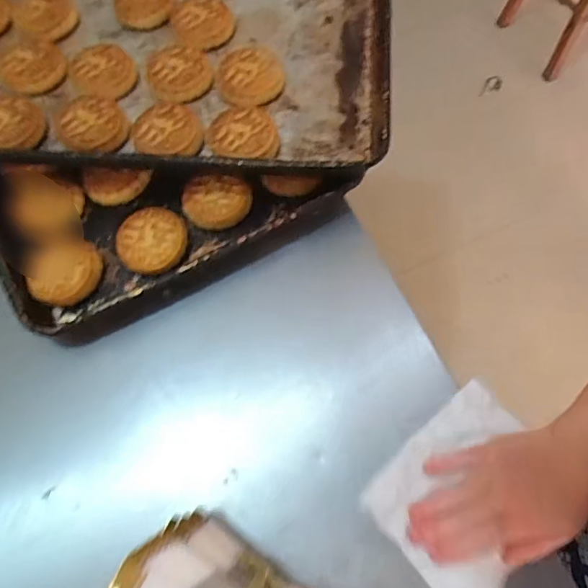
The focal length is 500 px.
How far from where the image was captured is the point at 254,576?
0.396m

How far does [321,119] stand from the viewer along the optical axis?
1.894ft

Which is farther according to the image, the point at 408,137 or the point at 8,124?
the point at 408,137

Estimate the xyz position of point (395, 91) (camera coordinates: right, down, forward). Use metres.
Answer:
(0.339, -0.673, 1.669)

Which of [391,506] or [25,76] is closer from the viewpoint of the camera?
[391,506]

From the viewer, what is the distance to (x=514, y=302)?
132.8 centimetres

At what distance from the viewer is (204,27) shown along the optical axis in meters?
0.624

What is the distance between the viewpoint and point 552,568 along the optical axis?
443mm

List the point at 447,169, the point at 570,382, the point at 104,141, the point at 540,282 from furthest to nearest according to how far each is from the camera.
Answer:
the point at 447,169 → the point at 540,282 → the point at 570,382 → the point at 104,141

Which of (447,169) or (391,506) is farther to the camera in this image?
(447,169)

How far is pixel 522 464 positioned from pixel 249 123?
429mm

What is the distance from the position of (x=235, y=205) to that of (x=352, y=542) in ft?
1.177

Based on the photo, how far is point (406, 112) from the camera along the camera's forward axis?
1.621m

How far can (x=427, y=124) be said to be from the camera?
1595 mm

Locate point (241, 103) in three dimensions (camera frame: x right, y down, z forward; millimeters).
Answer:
(-60, -220, 580)

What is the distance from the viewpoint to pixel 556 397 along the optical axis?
4.020 feet

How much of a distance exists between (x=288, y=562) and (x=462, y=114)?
1.480 meters

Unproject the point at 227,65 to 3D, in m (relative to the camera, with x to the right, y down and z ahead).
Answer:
(-0.078, -0.267, 0.587)

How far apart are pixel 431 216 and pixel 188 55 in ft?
3.470

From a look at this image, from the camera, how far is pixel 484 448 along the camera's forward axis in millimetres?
455

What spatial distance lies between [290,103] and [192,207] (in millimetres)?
172

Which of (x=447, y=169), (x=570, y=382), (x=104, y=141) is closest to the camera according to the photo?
(x=104, y=141)

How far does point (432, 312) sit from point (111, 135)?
98.2 centimetres
